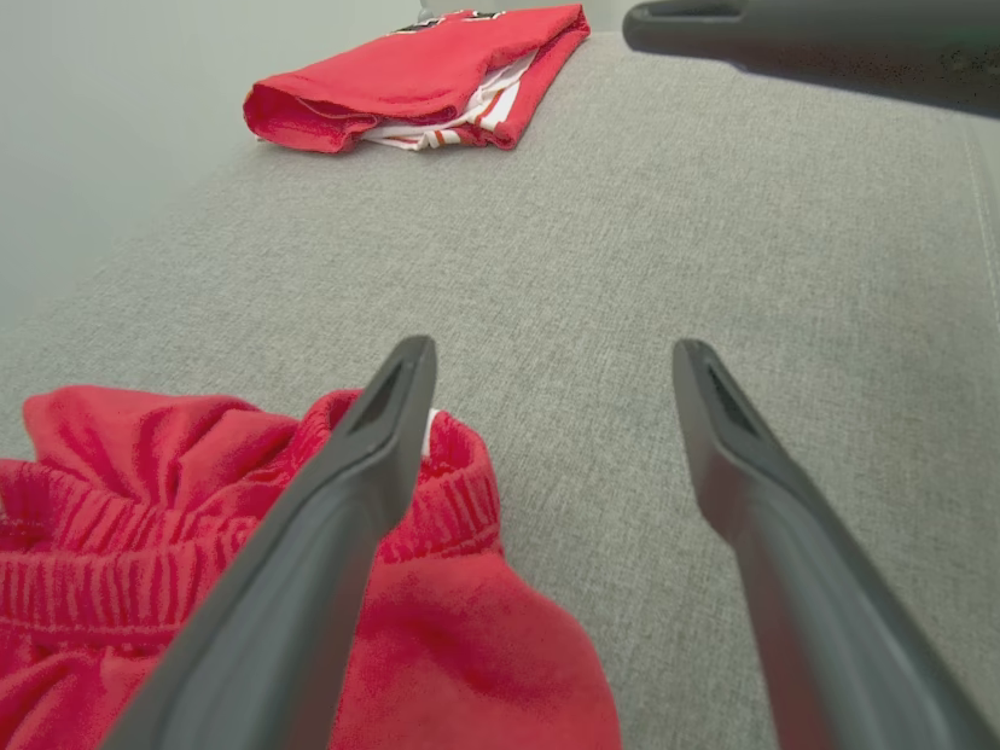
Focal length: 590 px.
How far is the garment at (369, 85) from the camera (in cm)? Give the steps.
Actual span ≈ 19.4 cm
Endpoints: (250, 92), (554, 75)
Span in the image = √((554 − 250)² + (92 − 75)²) = 304 px
Depth = focal length × actual span / span in the image = 590 × 19.4 / 304 = 37.7 cm
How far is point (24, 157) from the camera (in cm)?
53.4
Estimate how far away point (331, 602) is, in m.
0.065
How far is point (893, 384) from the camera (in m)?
0.198
